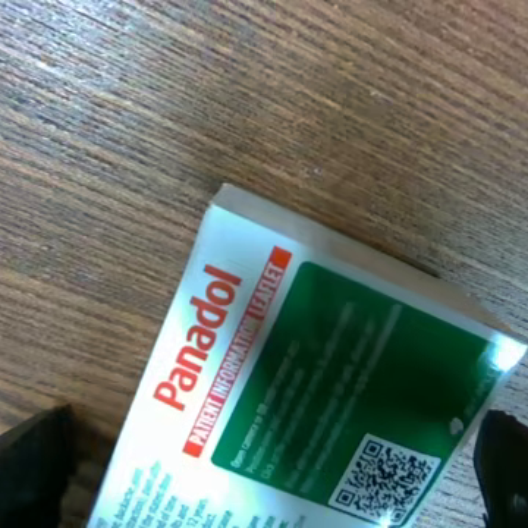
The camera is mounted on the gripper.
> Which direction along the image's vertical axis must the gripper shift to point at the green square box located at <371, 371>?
up
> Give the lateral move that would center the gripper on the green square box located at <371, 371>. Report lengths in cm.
1.5 cm right
